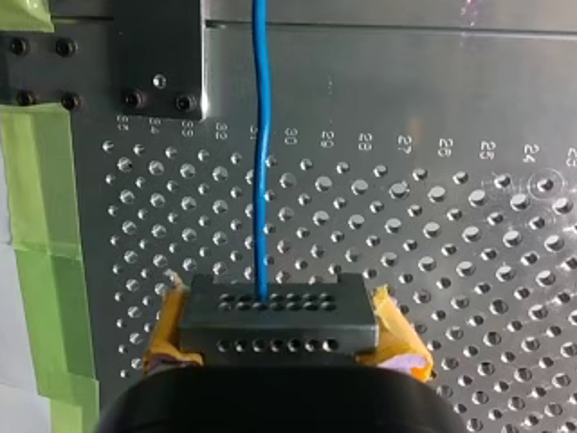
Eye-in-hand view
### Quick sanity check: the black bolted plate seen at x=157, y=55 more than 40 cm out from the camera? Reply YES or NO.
NO.

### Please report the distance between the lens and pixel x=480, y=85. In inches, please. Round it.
11 in.

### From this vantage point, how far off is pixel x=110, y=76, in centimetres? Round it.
31 cm.

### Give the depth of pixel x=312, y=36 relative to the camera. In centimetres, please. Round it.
28 cm.

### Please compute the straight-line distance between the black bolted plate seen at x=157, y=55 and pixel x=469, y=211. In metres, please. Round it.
0.19 m.

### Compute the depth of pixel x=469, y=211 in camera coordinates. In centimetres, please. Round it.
29 cm.

